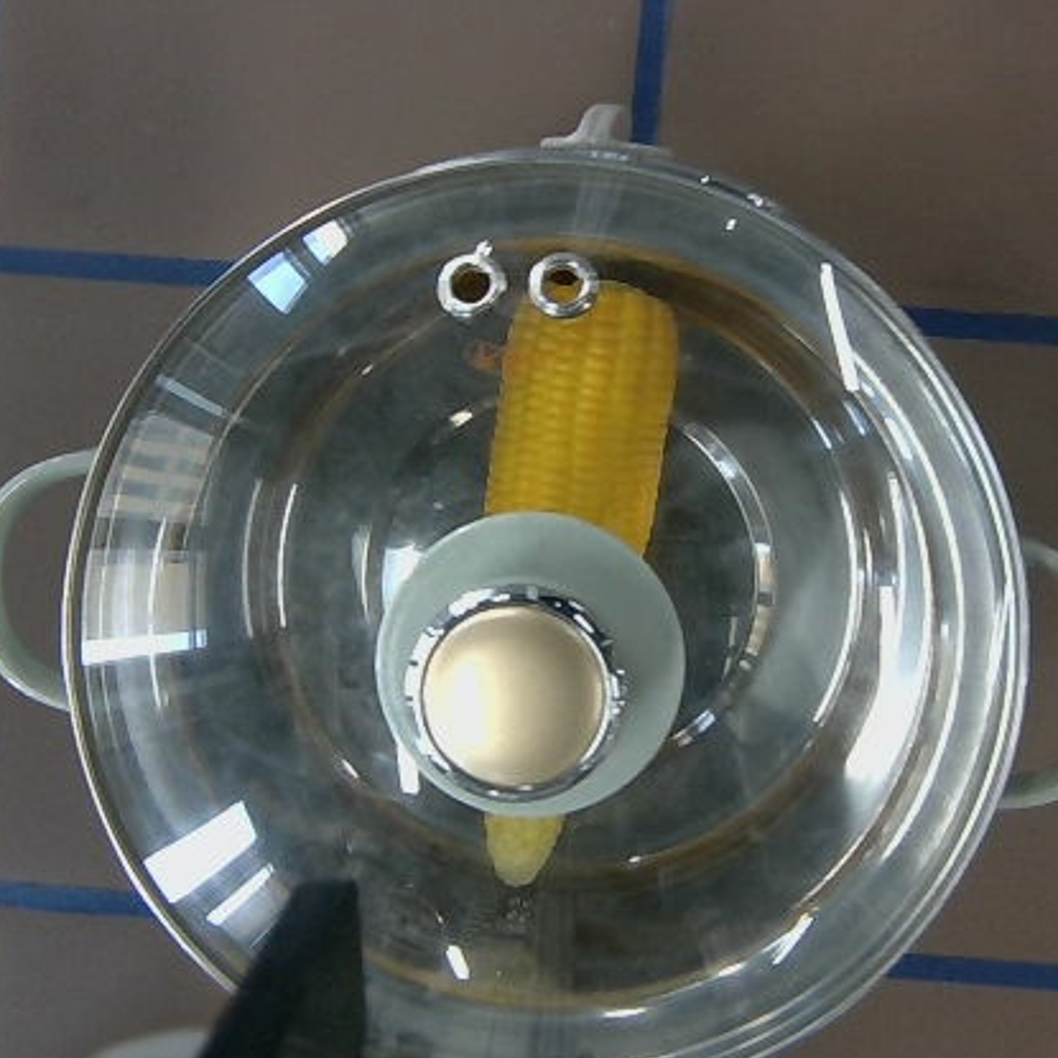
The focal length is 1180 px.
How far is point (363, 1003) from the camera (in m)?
0.149
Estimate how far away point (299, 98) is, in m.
0.422
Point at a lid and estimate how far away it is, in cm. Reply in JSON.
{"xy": [546, 539], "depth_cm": 26.0}
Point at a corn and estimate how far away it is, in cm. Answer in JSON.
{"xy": [585, 398], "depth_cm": 33.2}
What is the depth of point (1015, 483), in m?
0.425
